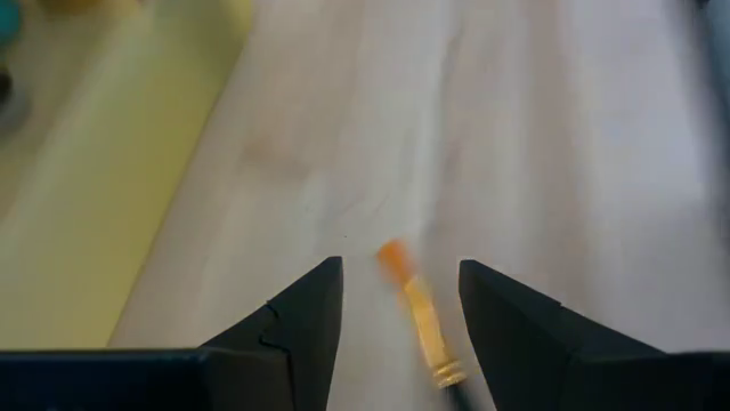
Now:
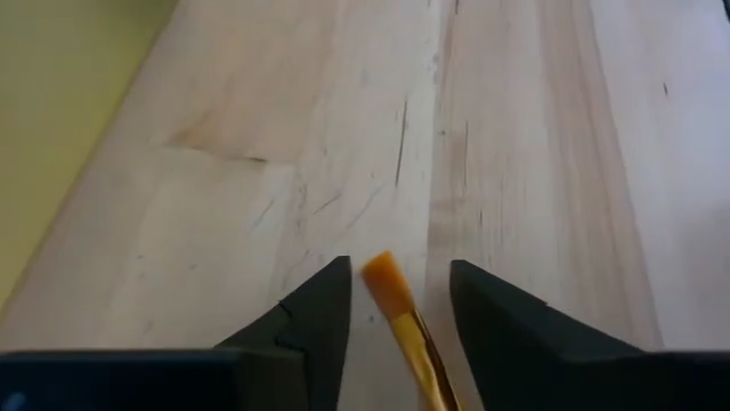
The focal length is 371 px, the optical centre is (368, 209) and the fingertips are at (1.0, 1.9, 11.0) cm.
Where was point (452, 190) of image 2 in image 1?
[445, 192]
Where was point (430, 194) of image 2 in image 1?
[429, 195]
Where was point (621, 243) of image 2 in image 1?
[585, 235]
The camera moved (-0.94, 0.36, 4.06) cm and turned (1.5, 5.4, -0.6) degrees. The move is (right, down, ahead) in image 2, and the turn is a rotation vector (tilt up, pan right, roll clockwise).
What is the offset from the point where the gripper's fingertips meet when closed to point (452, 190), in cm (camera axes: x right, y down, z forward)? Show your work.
Same point in image 1: (445, 192)
Lens distortion: small
Without the rotation = (445, 192) rotated by (-1.5, -5.4, 0.6) degrees = (409, 203)
Disparity in x = 409 - 452 = -43 px
Pixels from centre = 409 - 368 = 41 px
Depth = (focal length * move right - pixels from centre * move ahead) / disparity = (371 * (-0.94) - 41 * 4.06) / (-43) = (-348.74 - 166.46) / (-43) = -515.2 / (-43) = 12.0 cm
Right of the camera = (x - centre x) * depth / focal length = (452 - 368) * 12.0 / 371 = 2.7 cm
Down from the camera = (y - centre y) * depth / focal length = (190 - 209) * 12.0 / 371 = -0.6 cm
From the fingertips = (right, down, depth) - fingertips = (2.7, -0.6, 12.0) - (1.0, 1.9, 11.0) = (1.7, -2.5, 1.0) cm
If I closed now, would that point be between the fingertips? no
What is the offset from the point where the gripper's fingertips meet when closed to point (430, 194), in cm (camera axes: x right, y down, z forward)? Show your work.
Same point in image 1: (429, 195)
Lens distortion: small
Without the rotation = (429, 195) rotated by (-1.5, -5.4, 0.6) degrees = (394, 205)
Disparity in x = 394 - 430 = -36 px
Pixels from centre = 394 - 368 = 26 px
Depth = (focal length * move right - pixels from centre * move ahead) / disparity = (371 * (-0.94) - 26 * 4.06) / (-36) = (-348.74 - 105.56) / (-36) = -454.3 / (-36) = 12.6 cm
Right of the camera = (x - centre x) * depth / focal length = (430 - 368) * 12.6 / 371 = 2.1 cm
Down from the camera = (y - centre y) * depth / focal length = (194 - 209) * 12.6 / 371 = -0.5 cm
From the fingertips = (right, down, depth) - fingertips = (2.1, -0.5, 12.6) - (1.0, 1.9, 11.0) = (1.1, -2.4, 1.6) cm
If I closed now, would that point be between the fingertips? no
